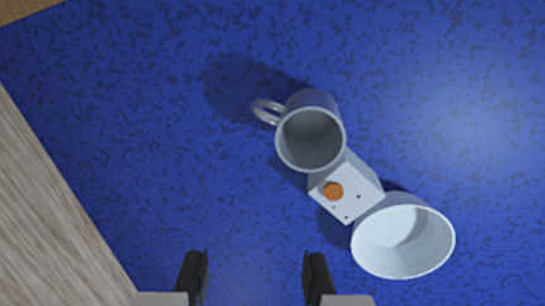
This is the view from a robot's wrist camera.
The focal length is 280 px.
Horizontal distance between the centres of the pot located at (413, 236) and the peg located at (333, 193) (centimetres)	13.0 centimetres
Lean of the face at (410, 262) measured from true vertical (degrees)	13°
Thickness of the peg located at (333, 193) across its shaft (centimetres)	2.4 centimetres
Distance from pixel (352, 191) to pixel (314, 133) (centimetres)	9.0 centimetres
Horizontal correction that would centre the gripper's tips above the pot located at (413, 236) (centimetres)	22.1 centimetres
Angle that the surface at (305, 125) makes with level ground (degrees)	0°
